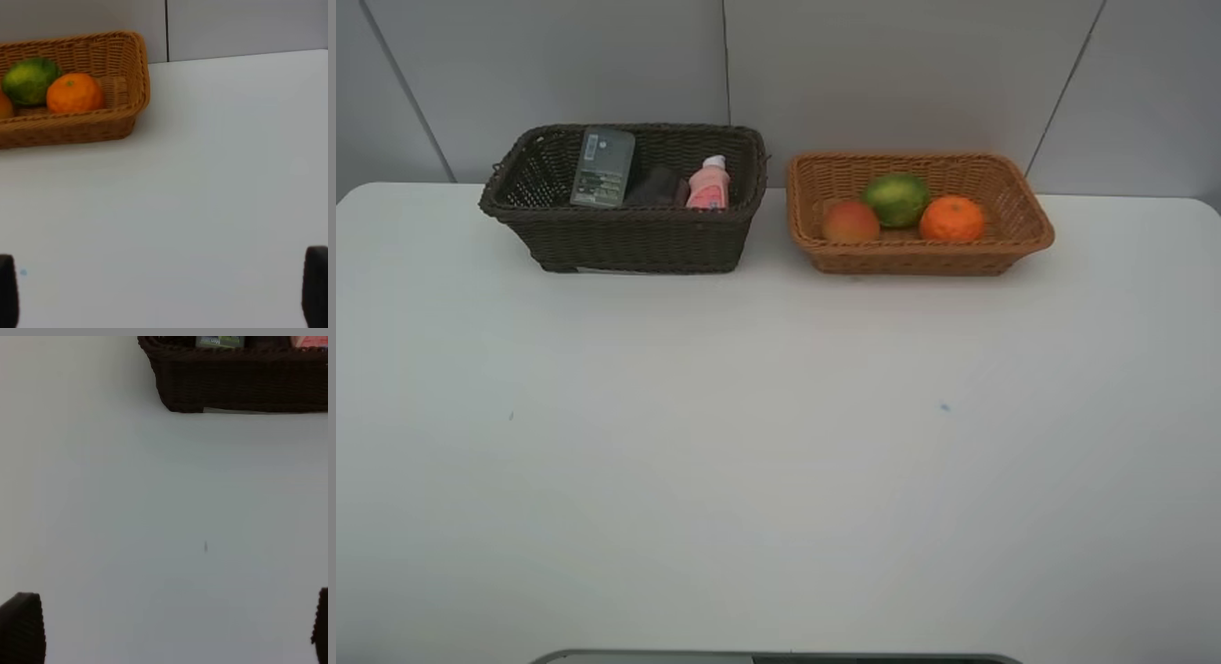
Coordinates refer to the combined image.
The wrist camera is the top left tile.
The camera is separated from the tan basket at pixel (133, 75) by 23.0 in.
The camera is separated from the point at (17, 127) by 19.1 in.
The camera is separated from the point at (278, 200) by 18.5 in.
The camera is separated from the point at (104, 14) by 23.3 in.
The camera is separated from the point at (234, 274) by 16.2 in.
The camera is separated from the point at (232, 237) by 17.3 in.
